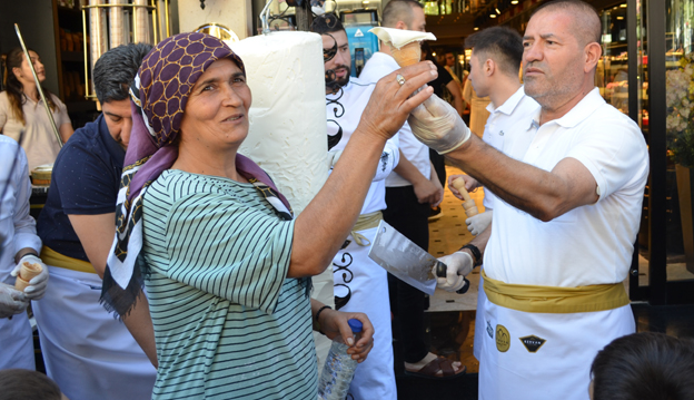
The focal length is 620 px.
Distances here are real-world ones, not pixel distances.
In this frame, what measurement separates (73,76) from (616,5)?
5.95 metres

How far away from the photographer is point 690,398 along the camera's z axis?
1073 millimetres

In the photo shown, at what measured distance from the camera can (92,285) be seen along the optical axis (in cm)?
218

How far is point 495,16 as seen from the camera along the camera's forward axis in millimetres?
13337

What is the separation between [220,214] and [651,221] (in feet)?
12.3

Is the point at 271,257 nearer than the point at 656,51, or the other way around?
the point at 271,257

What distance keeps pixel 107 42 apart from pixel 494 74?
2040 mm

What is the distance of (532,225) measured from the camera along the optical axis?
1775mm

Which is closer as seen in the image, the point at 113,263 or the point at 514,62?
the point at 113,263

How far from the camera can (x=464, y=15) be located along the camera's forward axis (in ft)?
48.6

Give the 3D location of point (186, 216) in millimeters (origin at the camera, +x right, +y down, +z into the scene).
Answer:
(-305, 31, 1189)

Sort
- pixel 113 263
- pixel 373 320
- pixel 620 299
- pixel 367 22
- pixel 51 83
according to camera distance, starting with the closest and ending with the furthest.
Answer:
pixel 113 263
pixel 620 299
pixel 373 320
pixel 367 22
pixel 51 83

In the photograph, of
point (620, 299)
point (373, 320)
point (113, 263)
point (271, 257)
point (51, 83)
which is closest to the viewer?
point (271, 257)

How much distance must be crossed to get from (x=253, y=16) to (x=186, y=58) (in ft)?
9.15

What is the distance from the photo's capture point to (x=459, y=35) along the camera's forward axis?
16.4 metres

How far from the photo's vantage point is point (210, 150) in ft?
4.41

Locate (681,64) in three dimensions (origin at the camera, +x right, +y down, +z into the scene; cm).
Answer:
(224, -91, 401)

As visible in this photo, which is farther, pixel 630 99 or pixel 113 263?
pixel 630 99

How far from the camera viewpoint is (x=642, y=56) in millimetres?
4063

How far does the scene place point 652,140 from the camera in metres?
4.04

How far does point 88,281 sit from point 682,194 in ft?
12.3

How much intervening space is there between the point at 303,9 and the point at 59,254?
1.20 m

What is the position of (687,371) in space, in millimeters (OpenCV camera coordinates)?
(617, 310, 1095)
